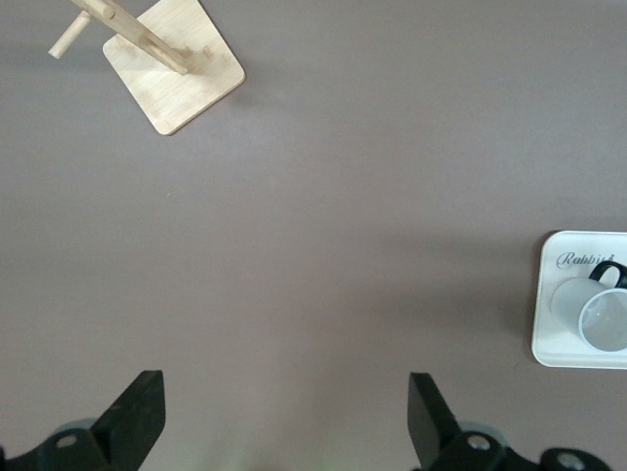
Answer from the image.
<question>depth of the cup at 608,318
Round it.</question>
<answer>61 centimetres.</answer>
<question>Pixel 491,74 is how far from the camera? Round it.</question>
<answer>61 centimetres.</answer>
<question>Give an estimate of the distance between the tray at 550,347 and pixel 491,74. Round it.</question>
<answer>44 centimetres.</answer>
<question>What is the distance between the camera and the tray at 550,347? Round it.</question>
<answer>66 centimetres.</answer>
<question>How far away does pixel 224,12 sit from the point where this was shot? Round it.</question>
<answer>61 centimetres.</answer>
<question>camera to pixel 341,153 distance pls
Round it.</question>
<answer>64 centimetres.</answer>
<question>the depth at pixel 550,256? Round it.</question>
<answer>65 centimetres.</answer>
<question>I'd like the distance from the camera to pixel 597,431. Round it.</question>
<answer>69 centimetres.</answer>
